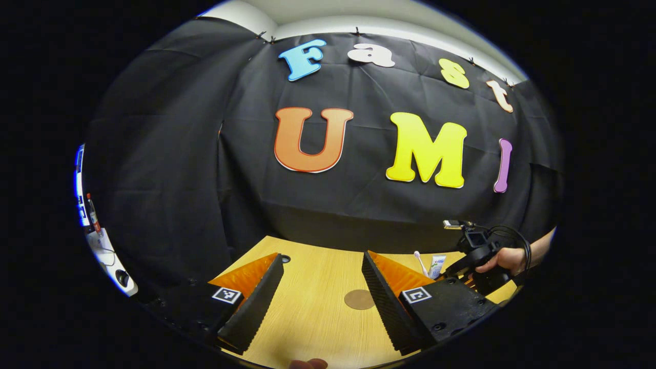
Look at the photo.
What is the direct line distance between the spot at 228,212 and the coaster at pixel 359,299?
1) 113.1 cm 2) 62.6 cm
2)
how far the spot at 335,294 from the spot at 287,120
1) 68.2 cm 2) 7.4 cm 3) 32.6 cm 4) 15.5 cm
1)
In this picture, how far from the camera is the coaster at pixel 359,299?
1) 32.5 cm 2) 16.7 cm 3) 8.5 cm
1)
